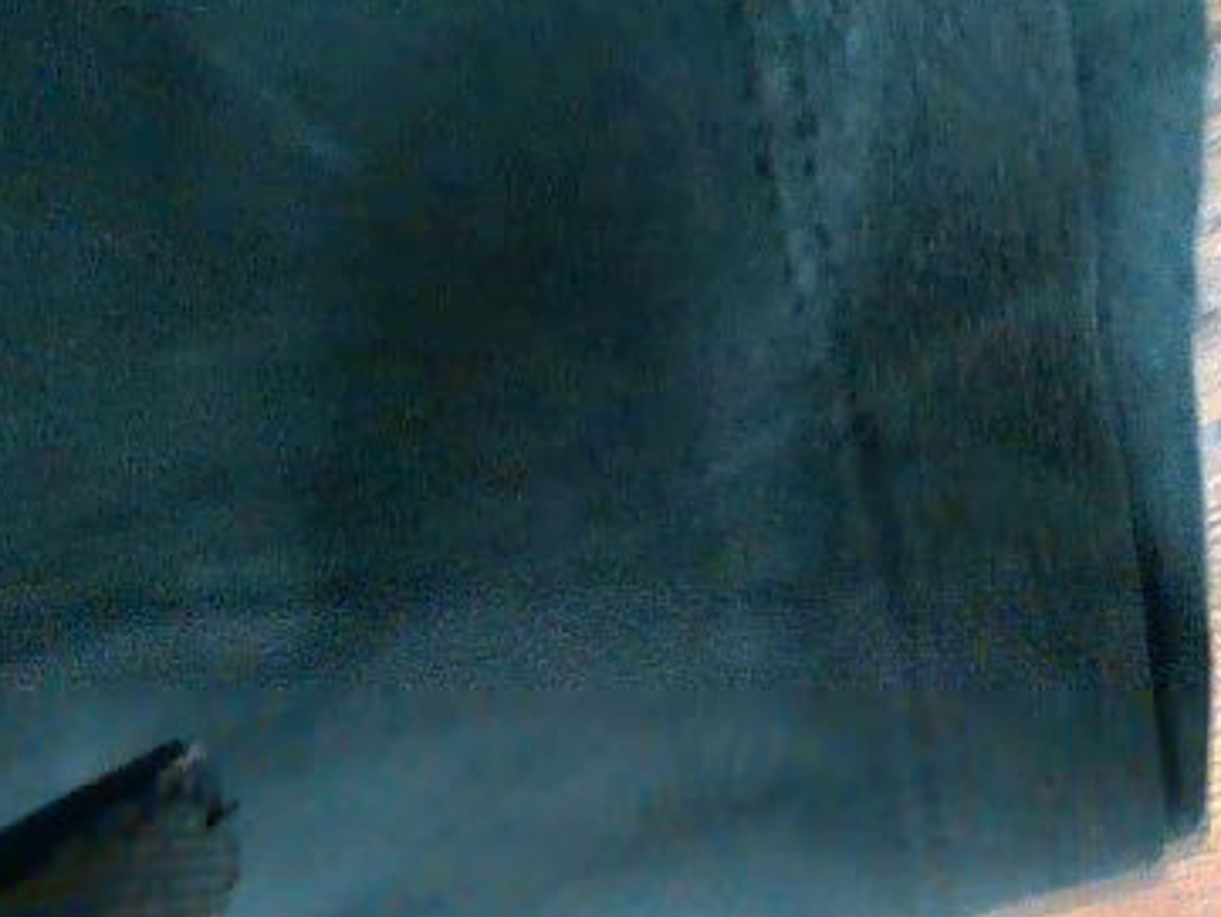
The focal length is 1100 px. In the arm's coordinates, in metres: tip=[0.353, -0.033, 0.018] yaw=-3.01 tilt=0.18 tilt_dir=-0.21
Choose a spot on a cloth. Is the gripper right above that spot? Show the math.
Cloth: pixel (427, 272)
Where the gripper would land: (772, 657)
Offset right in the picture ≈ -0.034 m
Offset up in the picture ≈ 0.040 m
Picture right, in the arm's axes = (cos(yaw), sin(yaw)) = (cos(-3.01), sin(-3.01)) = (-0.991, -0.131)
Picture up, in the arm's axes = (-sin(yaw), cos(yaw)) = (0.131, -0.991)
Move = offset right × picture right + offset up × picture up = -0.034 × (-0.991, -0.131) + 0.040 × (0.131, -0.991) = (0.039, -0.035) m
Target = tip + move = (0.353, -0.033) + (0.039, -0.035) = (0.392, -0.068) m
Length of the move = √(0.039² + (-0.035)²) = 0.052 m
Lined up (within 0.02 m)? 0.052 ≥ 0.02, so no
